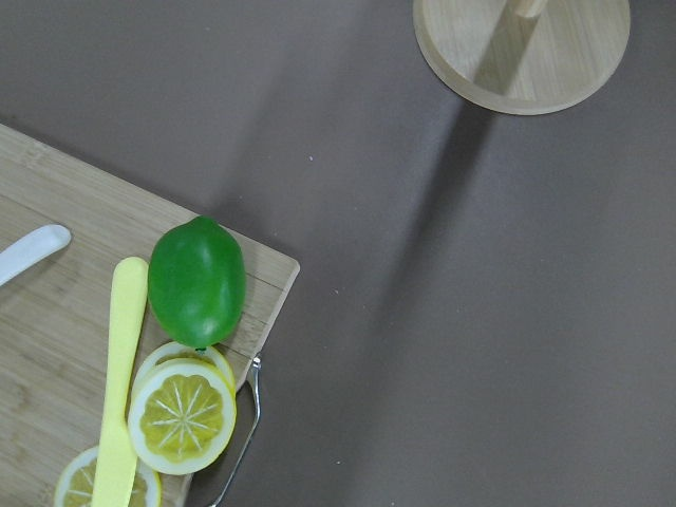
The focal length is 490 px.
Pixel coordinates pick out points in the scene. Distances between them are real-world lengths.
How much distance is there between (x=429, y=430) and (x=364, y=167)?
0.172 m

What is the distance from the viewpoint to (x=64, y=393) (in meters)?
0.286

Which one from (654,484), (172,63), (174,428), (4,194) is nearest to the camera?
(174,428)

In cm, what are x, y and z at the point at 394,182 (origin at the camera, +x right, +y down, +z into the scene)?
(3.7, -4.7, 32.6)

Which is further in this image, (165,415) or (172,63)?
(172,63)

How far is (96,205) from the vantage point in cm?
30.8

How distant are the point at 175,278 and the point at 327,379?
4.47 inches

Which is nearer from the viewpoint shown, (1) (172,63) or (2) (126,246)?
(2) (126,246)

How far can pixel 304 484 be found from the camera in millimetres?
291

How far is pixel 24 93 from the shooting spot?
34.1 cm

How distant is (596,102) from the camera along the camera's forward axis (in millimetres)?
335

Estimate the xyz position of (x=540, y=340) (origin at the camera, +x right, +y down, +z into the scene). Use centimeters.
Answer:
(12.6, 5.6, 30.5)

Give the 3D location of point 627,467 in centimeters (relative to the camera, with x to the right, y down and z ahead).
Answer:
(17.3, 12.9, 29.1)

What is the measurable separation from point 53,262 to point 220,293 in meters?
0.124

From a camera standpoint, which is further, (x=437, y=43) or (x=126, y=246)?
(x=437, y=43)

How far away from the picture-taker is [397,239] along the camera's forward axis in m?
0.319

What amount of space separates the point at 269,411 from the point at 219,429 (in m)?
0.040

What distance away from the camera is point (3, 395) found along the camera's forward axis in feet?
0.938

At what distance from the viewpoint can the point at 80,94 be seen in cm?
34.0

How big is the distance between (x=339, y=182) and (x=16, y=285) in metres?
0.211

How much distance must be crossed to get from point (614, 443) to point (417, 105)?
24.7cm

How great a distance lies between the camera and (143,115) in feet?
1.106

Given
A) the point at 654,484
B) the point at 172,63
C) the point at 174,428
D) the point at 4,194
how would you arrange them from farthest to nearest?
the point at 172,63 > the point at 4,194 > the point at 654,484 > the point at 174,428
